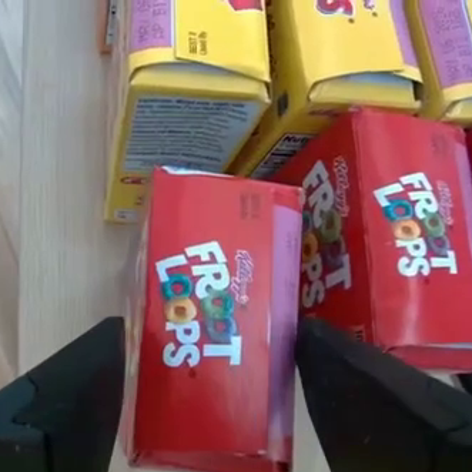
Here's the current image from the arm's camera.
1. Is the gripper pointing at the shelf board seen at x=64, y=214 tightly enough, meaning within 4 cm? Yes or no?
no
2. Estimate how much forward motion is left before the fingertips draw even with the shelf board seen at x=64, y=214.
5.0 in along the approach axis.
